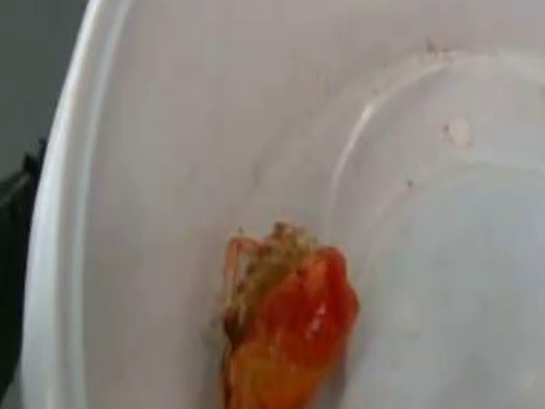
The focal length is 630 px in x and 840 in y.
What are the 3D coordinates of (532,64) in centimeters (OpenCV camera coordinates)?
(8.9, -3.6, 21.5)

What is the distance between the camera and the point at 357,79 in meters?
0.212

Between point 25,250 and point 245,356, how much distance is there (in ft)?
0.227

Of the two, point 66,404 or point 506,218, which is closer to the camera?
point 66,404

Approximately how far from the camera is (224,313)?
0.175m

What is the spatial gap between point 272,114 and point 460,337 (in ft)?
0.244

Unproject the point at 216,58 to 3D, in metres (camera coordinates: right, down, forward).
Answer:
(-0.014, -0.028, 0.159)

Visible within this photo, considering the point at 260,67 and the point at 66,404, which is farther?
the point at 260,67

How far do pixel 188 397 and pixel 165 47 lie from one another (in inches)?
2.64

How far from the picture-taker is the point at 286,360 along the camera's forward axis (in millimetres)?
162

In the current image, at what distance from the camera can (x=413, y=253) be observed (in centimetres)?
19.5

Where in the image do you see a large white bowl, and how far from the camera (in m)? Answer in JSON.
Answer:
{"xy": [474, 31], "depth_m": 0.213}

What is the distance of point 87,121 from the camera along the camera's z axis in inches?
4.32

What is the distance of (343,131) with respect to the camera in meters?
0.208

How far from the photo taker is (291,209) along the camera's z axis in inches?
7.74

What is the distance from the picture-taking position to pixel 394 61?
8.45 inches

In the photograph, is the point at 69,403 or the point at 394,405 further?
the point at 394,405
